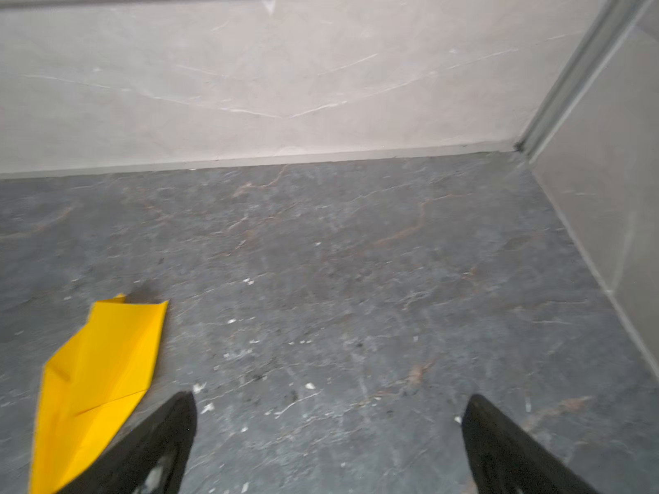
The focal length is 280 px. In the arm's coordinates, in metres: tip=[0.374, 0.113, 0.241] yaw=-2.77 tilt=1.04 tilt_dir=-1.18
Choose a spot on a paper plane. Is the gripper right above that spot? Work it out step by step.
Paper plane: pixel (97, 385)
Where the gripper would land: (332, 427)
Error right in the image: about -0.257 m
Error up in the image: about 0.038 m
Image right, in the arm's axes = (cos(yaw), sin(yaw)) = (cos(-2.77), sin(-2.77)) = (-0.932, -0.363)
Image up, in the arm's axes = (-sin(yaw), cos(yaw)) = (0.363, -0.932)
Move = error right * image right + error up * image up = -0.257 * (-0.932, -0.363) + 0.038 * (0.363, -0.932) = (0.253, 0.058) m
Goal = tip + move = (0.374, 0.113) + (0.253, 0.058) = (0.627, 0.171) m
Distance to move = sqrt(0.253^2 + 0.058^2) = 0.260 m
Lined up (within 0.02 m)? 0.260 >= 0.02, so no
